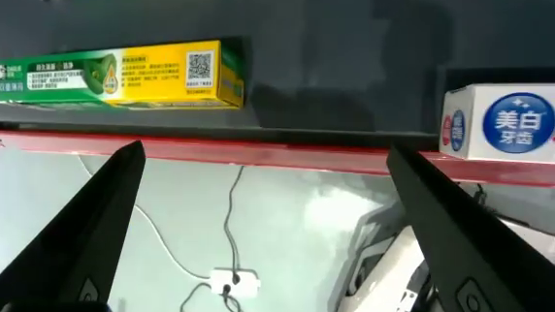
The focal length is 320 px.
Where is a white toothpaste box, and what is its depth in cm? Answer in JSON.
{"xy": [498, 123], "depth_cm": 14.9}
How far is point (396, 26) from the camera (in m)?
0.20
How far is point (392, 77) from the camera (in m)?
0.20
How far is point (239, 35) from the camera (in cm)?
22.8
